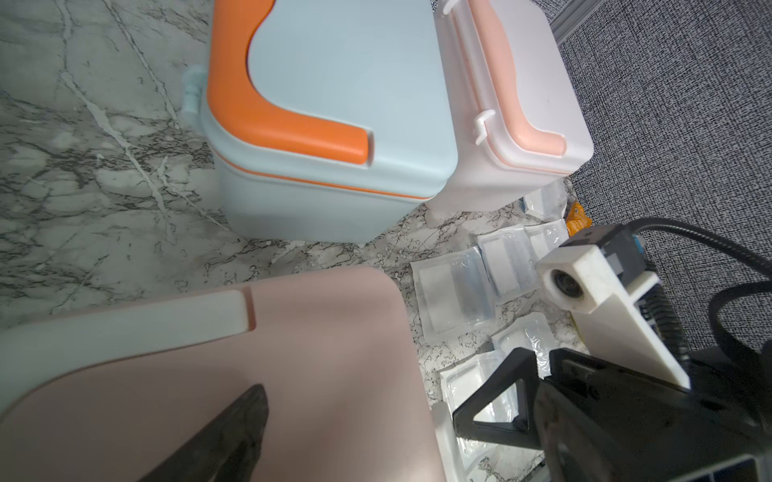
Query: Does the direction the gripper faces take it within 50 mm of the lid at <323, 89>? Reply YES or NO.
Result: NO
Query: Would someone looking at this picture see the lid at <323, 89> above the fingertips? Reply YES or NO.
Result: YES.
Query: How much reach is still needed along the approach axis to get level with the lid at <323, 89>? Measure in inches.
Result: About 4.0 in, forward only.
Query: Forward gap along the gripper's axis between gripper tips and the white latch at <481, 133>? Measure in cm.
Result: 20.9 cm ahead.
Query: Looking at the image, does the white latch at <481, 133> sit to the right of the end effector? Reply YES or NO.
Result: YES
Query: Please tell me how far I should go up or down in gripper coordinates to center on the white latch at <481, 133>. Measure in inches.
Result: You'd move 2.4 in up.
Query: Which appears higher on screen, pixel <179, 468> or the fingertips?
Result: In the shot, the fingertips appear higher than pixel <179, 468>.
